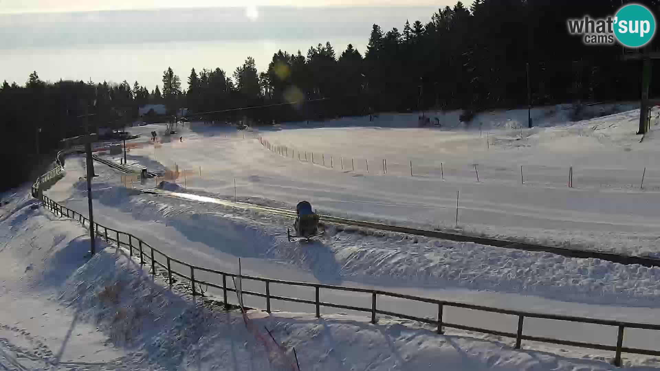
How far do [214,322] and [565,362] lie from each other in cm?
1116

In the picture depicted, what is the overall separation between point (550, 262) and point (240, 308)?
42.1ft

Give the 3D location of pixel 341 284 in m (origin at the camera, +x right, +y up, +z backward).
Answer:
(0.54, -4.51, -22.50)

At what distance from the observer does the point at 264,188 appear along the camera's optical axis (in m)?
44.1

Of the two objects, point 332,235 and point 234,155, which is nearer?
point 332,235

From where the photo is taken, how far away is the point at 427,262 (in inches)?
875

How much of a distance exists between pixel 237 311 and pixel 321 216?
14611 millimetres

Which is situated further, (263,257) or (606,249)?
(263,257)

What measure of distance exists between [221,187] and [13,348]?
92.8ft

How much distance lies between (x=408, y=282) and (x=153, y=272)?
1139cm

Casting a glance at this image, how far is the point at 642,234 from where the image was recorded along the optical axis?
911 inches

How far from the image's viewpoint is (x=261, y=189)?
144 feet

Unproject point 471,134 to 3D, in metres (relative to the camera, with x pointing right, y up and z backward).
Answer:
(19.04, 6.83, -66.56)

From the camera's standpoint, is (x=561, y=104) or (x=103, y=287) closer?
(x=103, y=287)

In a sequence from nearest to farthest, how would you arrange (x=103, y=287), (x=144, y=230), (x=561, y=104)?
1. (x=103, y=287)
2. (x=144, y=230)
3. (x=561, y=104)

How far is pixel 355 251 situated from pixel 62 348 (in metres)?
13.2

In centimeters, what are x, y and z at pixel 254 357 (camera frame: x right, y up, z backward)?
(-229, -523, -1499)

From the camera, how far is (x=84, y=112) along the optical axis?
26.4m

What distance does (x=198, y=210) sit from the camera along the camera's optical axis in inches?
1395

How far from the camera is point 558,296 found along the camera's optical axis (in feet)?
61.4

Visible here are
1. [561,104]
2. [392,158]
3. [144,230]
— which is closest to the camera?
[144,230]

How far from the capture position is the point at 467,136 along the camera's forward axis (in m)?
65.4

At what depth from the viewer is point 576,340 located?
1512cm
